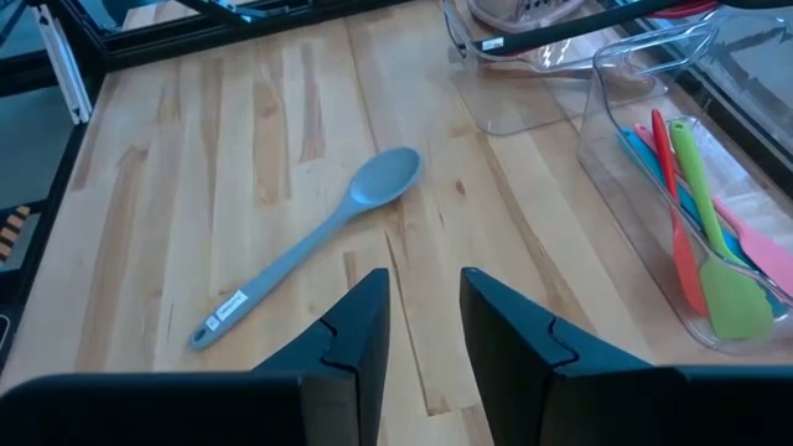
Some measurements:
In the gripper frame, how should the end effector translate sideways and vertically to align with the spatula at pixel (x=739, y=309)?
Move the gripper 25.0 centimetres right and 11.3 centimetres down.
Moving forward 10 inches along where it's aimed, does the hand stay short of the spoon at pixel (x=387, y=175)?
yes
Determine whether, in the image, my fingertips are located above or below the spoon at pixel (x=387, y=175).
In the image, the fingertips are below the spoon at pixel (x=387, y=175).
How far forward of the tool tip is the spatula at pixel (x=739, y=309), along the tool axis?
The spatula at pixel (x=739, y=309) is 16.3 centimetres ahead.
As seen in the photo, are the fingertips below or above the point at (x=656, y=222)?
In the photo, the fingertips are below the point at (x=656, y=222).
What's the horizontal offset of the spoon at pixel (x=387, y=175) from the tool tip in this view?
Maybe 1.8 centimetres left.
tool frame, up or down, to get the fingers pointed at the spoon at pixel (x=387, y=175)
For pointing at the spoon at pixel (x=387, y=175), the required vertical shift in gripper coordinates is down.
